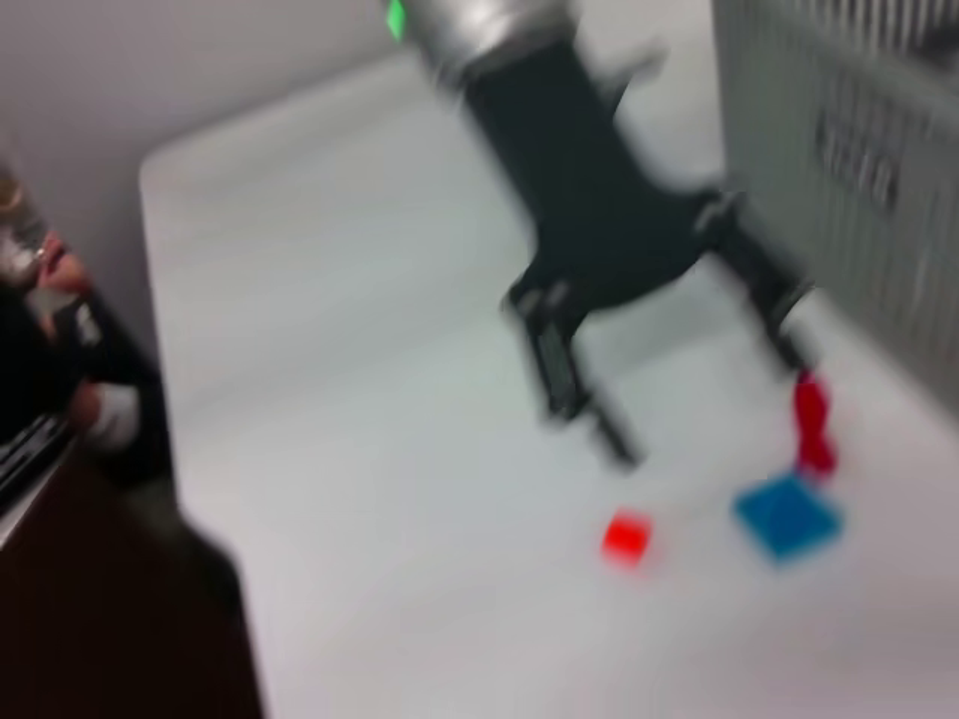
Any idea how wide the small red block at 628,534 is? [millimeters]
About 19 millimeters.
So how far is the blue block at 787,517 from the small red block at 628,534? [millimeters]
About 65 millimeters.
